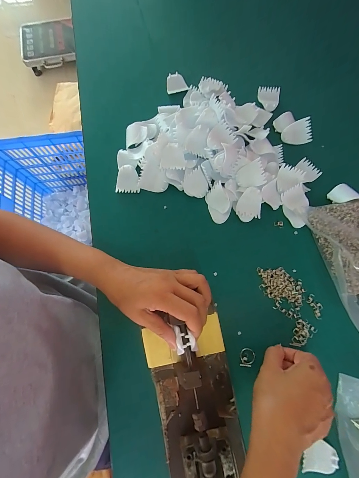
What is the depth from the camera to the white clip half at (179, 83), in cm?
41.6
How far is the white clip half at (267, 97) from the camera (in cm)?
41.4
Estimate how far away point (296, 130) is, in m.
0.384
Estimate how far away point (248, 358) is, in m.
0.305
